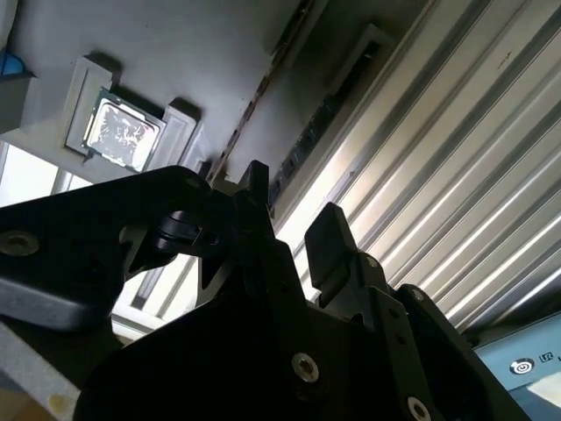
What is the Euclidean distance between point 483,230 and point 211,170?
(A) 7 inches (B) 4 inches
A

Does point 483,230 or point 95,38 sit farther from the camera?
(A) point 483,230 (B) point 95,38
A

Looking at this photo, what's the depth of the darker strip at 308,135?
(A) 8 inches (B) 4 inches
A

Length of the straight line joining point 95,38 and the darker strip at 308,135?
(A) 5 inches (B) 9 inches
A

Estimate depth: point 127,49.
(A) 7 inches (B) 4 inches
A

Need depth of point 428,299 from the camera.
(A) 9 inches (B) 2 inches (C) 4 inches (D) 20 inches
C

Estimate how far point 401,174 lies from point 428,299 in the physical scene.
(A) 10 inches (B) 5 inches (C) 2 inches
B

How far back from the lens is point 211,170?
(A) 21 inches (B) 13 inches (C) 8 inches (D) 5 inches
C

